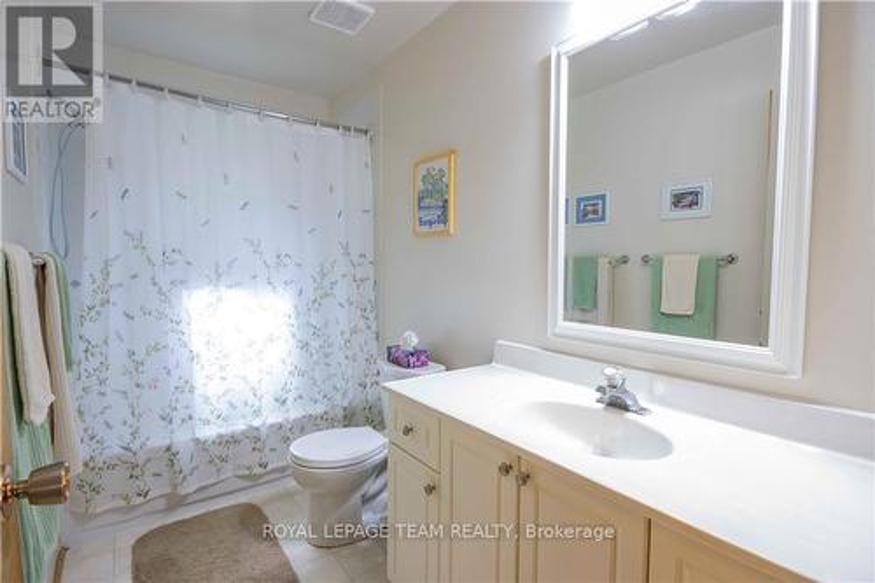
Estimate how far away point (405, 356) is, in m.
2.014
